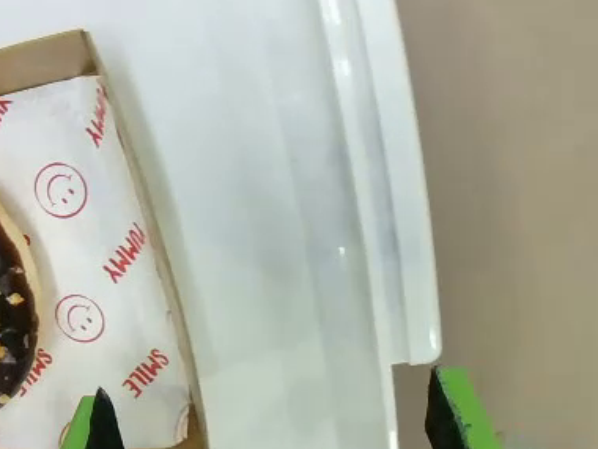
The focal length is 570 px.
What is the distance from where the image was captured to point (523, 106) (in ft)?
0.569

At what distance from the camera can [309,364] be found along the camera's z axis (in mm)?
188

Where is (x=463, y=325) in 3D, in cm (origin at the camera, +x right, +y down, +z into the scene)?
(5.9, 3.5, 19.5)

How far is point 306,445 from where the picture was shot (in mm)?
199

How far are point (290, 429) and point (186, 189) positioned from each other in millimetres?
94

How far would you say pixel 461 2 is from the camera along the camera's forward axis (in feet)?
0.534

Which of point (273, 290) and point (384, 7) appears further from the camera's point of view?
point (273, 290)

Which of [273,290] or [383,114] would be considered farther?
[273,290]

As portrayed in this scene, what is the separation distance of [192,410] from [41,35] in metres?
0.127

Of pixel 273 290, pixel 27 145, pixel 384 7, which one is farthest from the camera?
pixel 273 290

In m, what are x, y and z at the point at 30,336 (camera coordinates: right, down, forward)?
(-0.079, 0.034, 0.155)

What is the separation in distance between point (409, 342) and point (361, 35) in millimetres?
87

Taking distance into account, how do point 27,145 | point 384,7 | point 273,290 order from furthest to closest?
1. point 273,290
2. point 27,145
3. point 384,7

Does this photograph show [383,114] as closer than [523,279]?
Yes

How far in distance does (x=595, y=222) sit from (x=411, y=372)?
8.6 centimetres

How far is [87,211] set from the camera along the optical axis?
16.7 centimetres

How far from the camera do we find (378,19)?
13.6cm

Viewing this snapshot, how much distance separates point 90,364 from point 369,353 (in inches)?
3.69

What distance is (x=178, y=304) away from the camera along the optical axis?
6.75 inches

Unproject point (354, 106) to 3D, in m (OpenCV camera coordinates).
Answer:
(0.015, -0.030, 0.145)

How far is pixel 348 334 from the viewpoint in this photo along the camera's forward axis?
0.604 ft

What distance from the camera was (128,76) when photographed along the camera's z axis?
0.155 metres

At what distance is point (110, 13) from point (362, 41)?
71 millimetres
